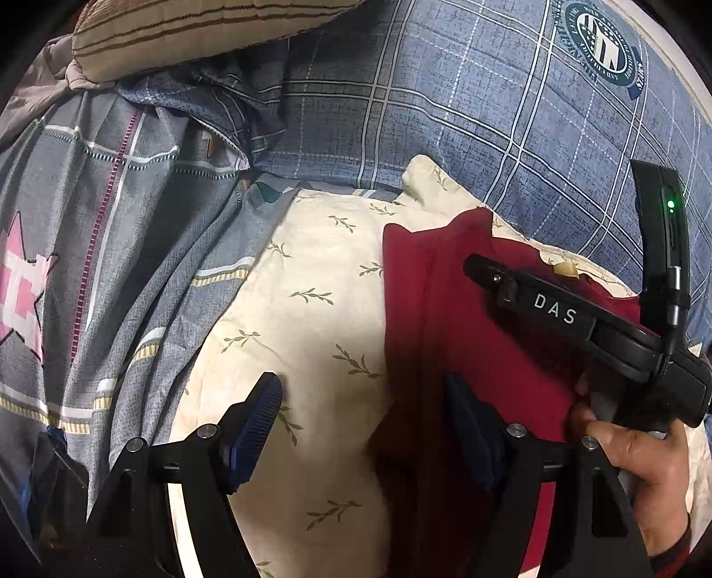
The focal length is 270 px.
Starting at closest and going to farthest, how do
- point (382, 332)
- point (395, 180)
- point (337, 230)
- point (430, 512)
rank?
point (430, 512)
point (382, 332)
point (337, 230)
point (395, 180)

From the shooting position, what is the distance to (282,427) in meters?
0.130

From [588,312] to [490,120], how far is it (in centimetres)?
25.0

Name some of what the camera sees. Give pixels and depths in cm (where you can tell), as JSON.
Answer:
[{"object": "blue plaid quilt", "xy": [444, 111], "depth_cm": 23.7}, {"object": "grey star-patterned bedding", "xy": [89, 266]}, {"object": "cream leaf-print cloth", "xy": [311, 311], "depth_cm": 17.5}]

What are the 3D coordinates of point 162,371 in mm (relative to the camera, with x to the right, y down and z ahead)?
(-124, 44, 139)

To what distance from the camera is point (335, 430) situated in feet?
0.434

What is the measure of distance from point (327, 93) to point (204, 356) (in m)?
0.301

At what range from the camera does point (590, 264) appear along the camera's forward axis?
0.279 metres

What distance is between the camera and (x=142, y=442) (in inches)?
2.50

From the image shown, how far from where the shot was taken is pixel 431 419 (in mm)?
118

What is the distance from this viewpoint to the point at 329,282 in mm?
193

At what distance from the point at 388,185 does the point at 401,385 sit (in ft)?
0.803

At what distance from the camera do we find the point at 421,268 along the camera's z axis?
18.8 centimetres

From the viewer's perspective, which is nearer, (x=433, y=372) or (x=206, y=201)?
(x=433, y=372)

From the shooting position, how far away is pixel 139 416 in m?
0.118

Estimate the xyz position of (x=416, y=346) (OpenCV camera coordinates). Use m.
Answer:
(0.034, 0.025, 0.154)

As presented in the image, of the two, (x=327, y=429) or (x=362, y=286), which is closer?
(x=327, y=429)

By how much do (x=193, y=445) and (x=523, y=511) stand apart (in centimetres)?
9.3
